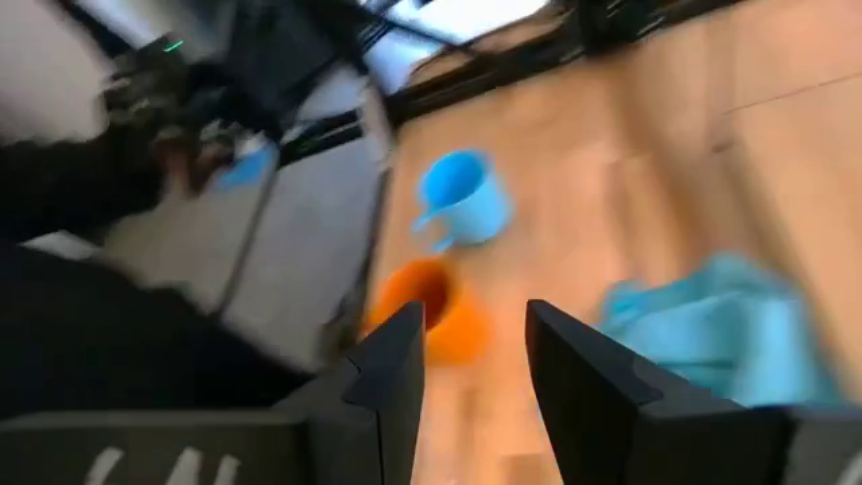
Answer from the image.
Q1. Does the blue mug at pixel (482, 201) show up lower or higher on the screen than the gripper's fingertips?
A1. higher

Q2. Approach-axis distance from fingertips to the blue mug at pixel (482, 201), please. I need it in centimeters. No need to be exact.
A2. 38 cm

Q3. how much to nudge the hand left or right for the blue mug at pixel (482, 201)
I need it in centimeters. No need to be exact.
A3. right: 4 cm

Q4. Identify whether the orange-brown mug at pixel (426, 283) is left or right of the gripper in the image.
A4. left

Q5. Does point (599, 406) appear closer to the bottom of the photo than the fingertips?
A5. yes

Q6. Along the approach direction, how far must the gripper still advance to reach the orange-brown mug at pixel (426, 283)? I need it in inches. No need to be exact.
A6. 13 in

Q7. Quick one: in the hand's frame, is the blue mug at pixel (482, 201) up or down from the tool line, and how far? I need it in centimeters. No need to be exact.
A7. down: 8 cm

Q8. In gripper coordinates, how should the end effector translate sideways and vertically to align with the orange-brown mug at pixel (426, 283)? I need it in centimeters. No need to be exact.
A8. left: 2 cm and down: 15 cm

